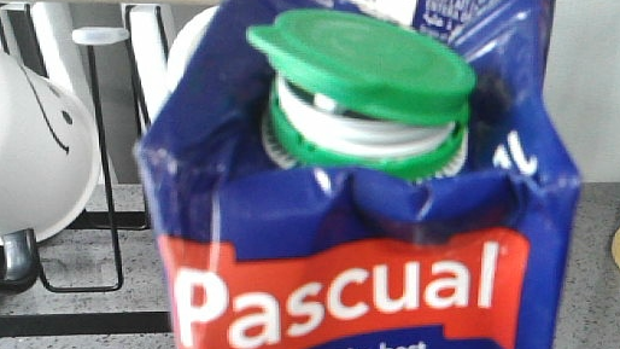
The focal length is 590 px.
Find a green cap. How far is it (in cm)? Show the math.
Location: (385, 70)
Endpoints: (251, 27), (467, 99)
Size in pixels = √((467 - 251)² + (99 - 27)²) = 228 px
Actual size ≈ 3.0 cm
Depth = focal length · actual size / size in pixels = 590 · 3.0 / 228 = 7.8 cm
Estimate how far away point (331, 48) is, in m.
0.077
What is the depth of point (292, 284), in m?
0.073
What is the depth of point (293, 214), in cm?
6.9
